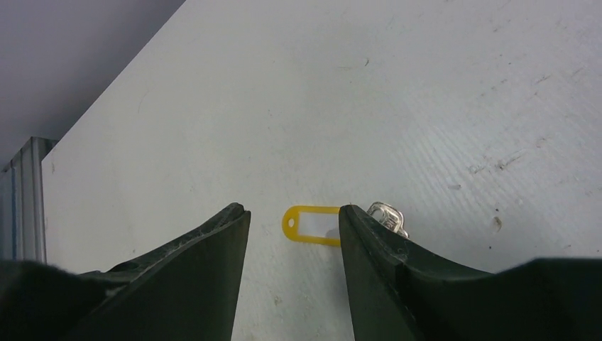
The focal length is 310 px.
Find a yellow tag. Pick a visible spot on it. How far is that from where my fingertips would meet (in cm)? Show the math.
Where the fingertips would meet: pixel (292, 207), depth ≈ 14.9 cm
Yellow tag: pixel (310, 222), depth ≈ 18.6 cm
Ahead = object depth - fingertip depth = 18.6 - 14.9 = 3.7 cm
Right of the fingertips ≈ 1.0 cm
Down from the fingertips ≈ 1.3 cm
Straight-line distance = √(ahead² + right² + down²) = √(3.7² + 1.0² + 1.3²) = 4.0 cm
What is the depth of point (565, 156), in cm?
13.0
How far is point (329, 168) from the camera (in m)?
0.19
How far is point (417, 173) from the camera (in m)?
0.16
